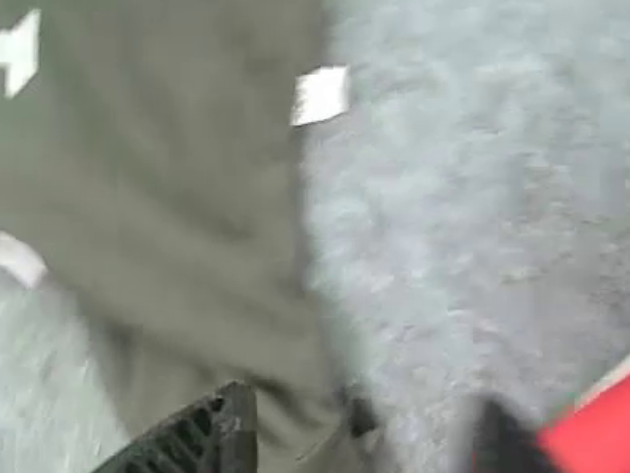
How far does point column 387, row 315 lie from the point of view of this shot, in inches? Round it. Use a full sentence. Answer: Point column 387, row 315 is at a depth of 10 in.
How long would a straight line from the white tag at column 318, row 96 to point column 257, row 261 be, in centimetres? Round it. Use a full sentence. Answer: In the real scene, the white tag at column 318, row 96 and point column 257, row 261 are separated by 6 cm, point to point.
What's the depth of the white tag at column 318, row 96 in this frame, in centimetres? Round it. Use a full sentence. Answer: Measured from the camera, the white tag at column 318, row 96 is 25 cm away.
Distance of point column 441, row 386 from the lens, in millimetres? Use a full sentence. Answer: From where the picture was taken, point column 441, row 386 is about 266 mm away.
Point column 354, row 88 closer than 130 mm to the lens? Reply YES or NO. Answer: NO.
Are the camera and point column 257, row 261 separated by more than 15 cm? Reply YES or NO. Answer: YES.
